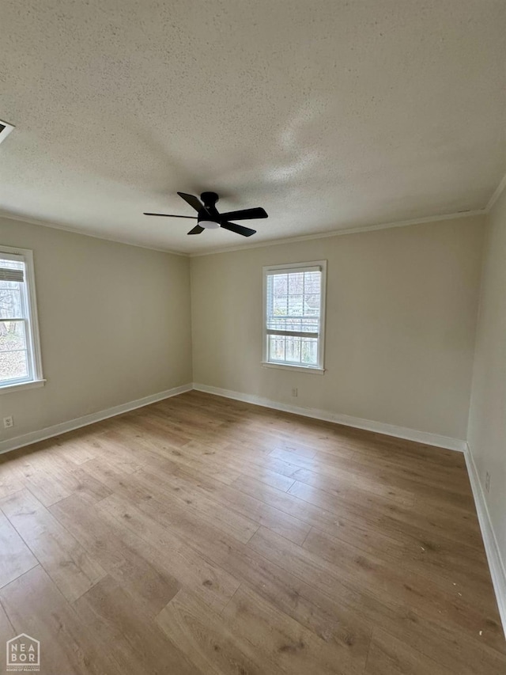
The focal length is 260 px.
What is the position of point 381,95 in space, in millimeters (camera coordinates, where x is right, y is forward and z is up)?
(602, 1237, 1133)

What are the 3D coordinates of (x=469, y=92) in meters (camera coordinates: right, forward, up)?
(0.99, 1.21, 1.12)

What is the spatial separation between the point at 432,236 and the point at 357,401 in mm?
2135

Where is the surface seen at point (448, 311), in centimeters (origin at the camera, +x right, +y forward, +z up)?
(213, 288, 28)

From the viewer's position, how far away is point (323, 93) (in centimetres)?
123

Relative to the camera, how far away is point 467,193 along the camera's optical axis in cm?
230

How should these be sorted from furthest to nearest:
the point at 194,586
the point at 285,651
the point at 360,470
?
1. the point at 360,470
2. the point at 194,586
3. the point at 285,651

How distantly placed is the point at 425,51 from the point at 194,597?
9.02 ft

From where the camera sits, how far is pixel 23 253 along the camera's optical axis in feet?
9.75

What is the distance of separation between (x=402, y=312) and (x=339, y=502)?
7.15ft

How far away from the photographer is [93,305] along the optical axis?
3633mm

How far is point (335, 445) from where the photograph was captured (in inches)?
120

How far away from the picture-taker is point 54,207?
2674 millimetres

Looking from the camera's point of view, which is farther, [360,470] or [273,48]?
[360,470]

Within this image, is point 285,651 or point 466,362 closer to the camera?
point 285,651

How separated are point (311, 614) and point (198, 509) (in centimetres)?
103

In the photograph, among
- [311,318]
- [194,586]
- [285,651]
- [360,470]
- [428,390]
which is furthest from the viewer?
[311,318]

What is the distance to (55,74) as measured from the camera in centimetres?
114

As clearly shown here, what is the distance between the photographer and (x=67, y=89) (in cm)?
122

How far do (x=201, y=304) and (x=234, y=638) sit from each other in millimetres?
4273

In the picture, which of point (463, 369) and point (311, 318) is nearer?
point (463, 369)

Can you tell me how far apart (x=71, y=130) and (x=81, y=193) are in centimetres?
97

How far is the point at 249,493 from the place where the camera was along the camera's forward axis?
7.45 ft
